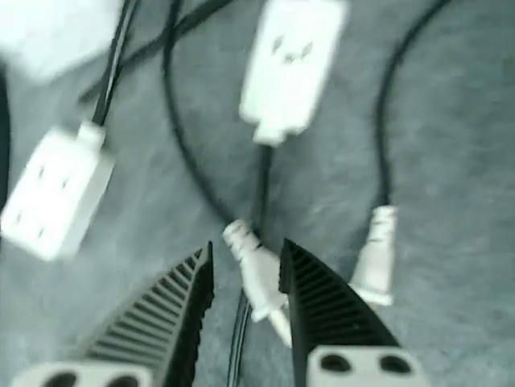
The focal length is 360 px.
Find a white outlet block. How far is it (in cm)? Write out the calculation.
Position in the image: (49, 210)
Edges: (30, 251), (89, 122)
Apparent size = √((89 - 30)² + (251 - 122)²) = 142 px
Real size ≈ 6.3 cm
Depth = focal length · real size / apparent size = 360 · 6.3 / 142 = 16.0 cm
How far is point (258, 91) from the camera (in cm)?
15.0
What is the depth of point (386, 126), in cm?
15.9
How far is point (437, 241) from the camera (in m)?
0.154
